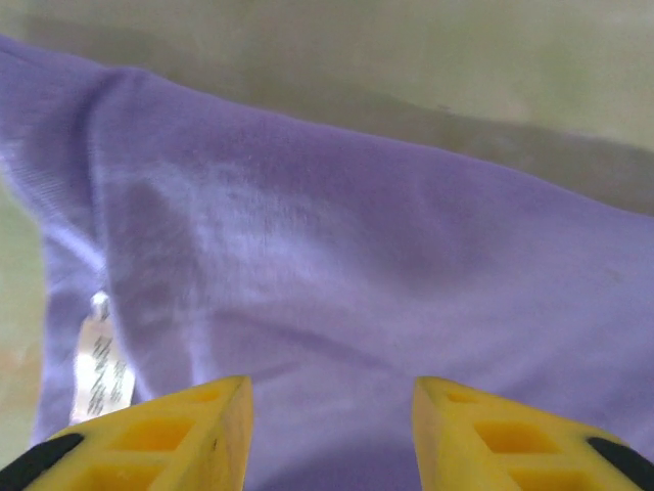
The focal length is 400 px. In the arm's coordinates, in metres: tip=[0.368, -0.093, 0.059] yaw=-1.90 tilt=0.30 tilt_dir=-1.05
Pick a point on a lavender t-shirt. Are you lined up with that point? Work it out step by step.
Lavender t-shirt: pixel (358, 256)
Where the gripper would land: (312, 315)
Gap right in the picture ~ 0.014 m
Gap up in the picture ~ 0.018 m
Picture right, in the arm's axes = (cos(yaw), sin(yaw)) = (cos(-1.90), sin(-1.90)) = (-0.323, -0.946)
Picture up, in the arm's axes = (-sin(yaw), cos(yaw)) = (0.946, -0.323)
Move = gap right * picture right + gap up * picture up = 0.014 * (-0.323, -0.946) + 0.018 * (0.946, -0.323) = (0.013, -0.019) m
Goal = tip + move = (0.368, -0.093) + (0.013, -0.019) = (0.381, -0.112) m
Length of the move = sqrt(0.013**2 + (-0.019)**2) = 0.023 m
Lined up (within 0.02 m)? 0.023 >= 0.02, so no
